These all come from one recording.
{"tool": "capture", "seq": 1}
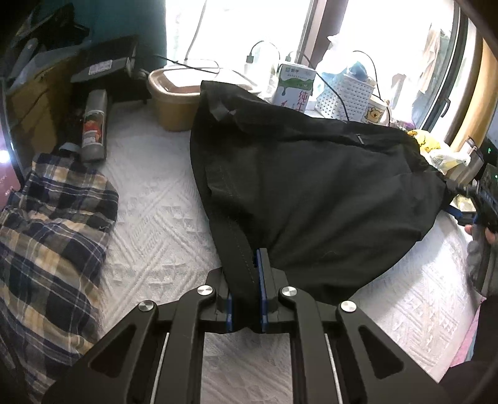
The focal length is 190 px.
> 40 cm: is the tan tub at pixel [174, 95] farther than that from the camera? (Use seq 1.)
No
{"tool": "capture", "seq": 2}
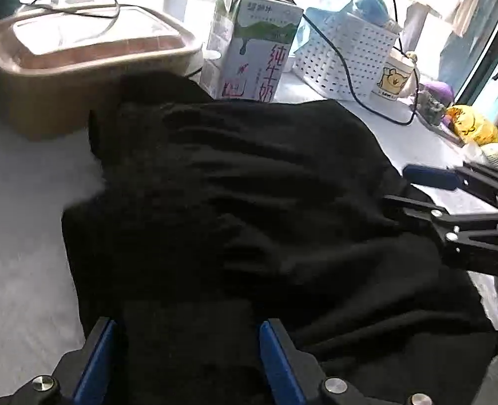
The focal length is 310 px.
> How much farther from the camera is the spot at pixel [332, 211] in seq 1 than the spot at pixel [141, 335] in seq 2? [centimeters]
6.9 cm
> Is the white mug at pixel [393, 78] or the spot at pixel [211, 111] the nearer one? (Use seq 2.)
The spot at pixel [211, 111]
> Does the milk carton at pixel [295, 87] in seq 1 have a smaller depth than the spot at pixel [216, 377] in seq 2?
No
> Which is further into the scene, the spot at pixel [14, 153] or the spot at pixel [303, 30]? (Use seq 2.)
The spot at pixel [303, 30]
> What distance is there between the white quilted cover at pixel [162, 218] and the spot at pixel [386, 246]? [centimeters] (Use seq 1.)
Around 21.3 cm
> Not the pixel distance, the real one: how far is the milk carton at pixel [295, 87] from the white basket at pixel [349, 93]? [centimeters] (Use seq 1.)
Around 14.0 cm
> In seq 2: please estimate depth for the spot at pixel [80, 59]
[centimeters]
Around 15.7 cm
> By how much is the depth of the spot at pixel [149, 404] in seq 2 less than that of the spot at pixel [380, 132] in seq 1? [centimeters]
22.5 cm
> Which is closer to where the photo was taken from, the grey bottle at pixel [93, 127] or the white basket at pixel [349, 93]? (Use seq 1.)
The grey bottle
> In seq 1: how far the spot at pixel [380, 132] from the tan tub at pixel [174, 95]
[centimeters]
Around 38.7 cm
